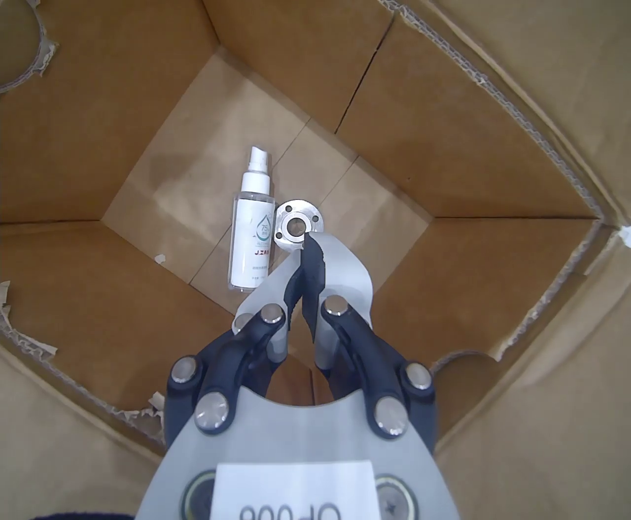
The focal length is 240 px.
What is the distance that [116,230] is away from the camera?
0.24m

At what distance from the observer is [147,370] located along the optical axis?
143 millimetres

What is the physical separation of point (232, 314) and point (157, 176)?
0.543ft

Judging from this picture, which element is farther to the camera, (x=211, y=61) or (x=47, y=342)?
(x=211, y=61)

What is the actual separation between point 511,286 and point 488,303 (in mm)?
16

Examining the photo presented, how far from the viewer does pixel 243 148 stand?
9.35 inches

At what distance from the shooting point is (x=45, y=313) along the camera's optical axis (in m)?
0.13

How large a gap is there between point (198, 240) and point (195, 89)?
15.0 cm

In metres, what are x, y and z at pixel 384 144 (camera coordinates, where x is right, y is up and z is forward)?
(0.065, 0.090, 0.190)

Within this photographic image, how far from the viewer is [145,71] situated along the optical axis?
6.78 inches

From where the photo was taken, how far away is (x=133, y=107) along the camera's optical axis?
18.6cm

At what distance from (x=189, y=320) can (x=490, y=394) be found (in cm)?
22.1

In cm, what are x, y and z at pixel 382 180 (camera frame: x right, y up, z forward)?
(8.1, 7.7, 24.7)

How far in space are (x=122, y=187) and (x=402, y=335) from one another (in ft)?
0.99

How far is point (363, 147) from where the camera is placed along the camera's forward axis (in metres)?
0.22

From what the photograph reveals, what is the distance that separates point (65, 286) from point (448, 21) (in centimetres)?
25.5

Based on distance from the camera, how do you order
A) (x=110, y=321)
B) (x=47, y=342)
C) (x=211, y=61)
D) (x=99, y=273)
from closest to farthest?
(x=47, y=342), (x=110, y=321), (x=99, y=273), (x=211, y=61)

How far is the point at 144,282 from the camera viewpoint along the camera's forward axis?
211mm

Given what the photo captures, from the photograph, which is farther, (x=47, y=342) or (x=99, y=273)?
(x=99, y=273)

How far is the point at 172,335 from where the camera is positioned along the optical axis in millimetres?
182

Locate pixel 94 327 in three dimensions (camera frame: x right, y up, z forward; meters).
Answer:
(-0.132, -0.046, 0.143)

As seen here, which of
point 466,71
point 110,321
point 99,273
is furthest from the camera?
point 99,273

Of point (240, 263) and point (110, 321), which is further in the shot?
point (240, 263)
